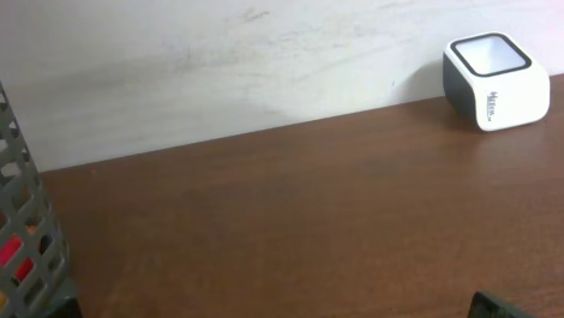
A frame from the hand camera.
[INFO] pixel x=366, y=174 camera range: 465 mm
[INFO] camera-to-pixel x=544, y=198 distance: 365 mm
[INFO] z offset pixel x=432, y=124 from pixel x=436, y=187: 128 mm
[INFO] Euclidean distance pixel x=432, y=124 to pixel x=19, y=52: 620 mm
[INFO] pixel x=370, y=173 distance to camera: 463 mm
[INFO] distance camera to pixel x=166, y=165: 600 mm
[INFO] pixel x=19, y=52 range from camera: 593 mm
